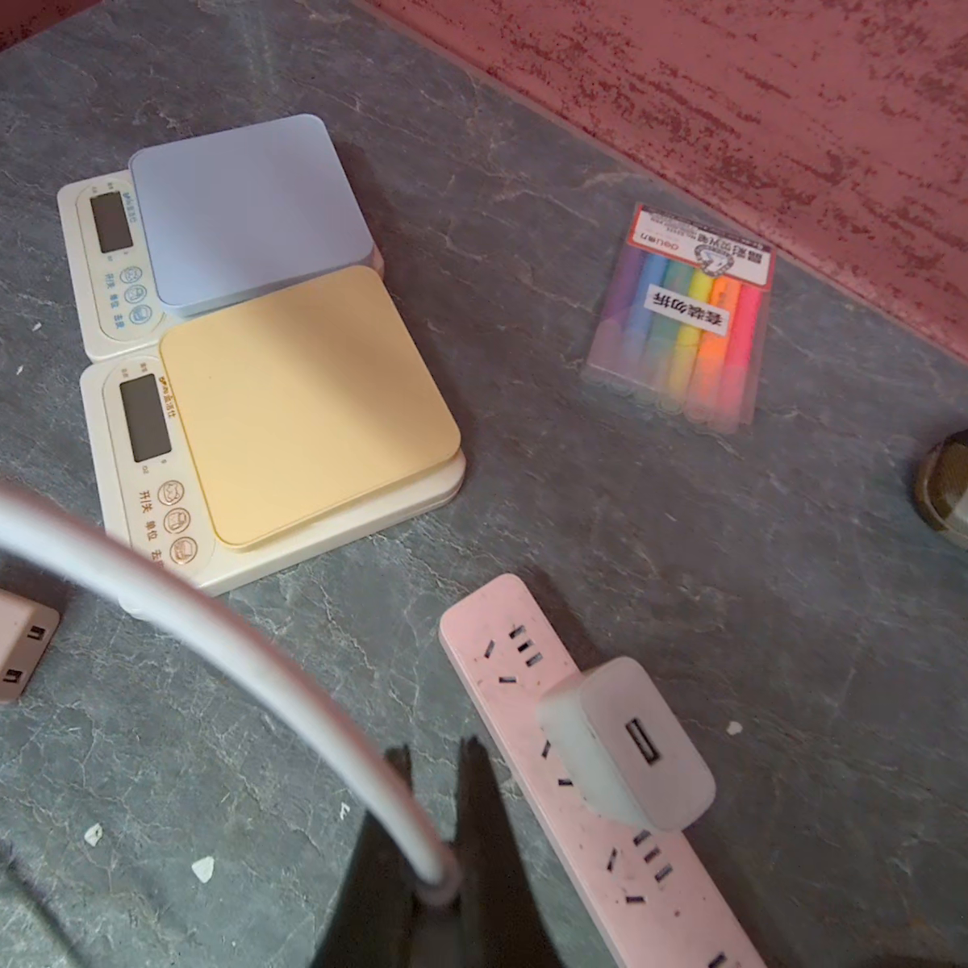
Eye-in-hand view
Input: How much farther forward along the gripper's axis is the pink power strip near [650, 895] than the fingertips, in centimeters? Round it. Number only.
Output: 5
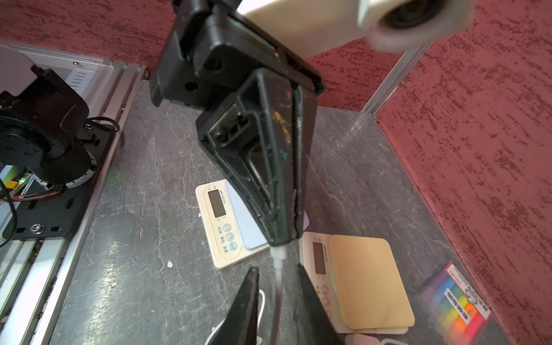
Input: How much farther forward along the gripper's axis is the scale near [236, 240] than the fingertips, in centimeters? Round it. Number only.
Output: 17
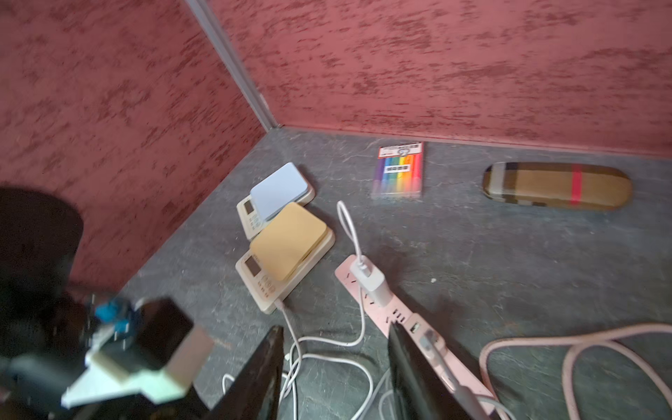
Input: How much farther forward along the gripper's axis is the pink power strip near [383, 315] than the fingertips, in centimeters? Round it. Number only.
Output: 16
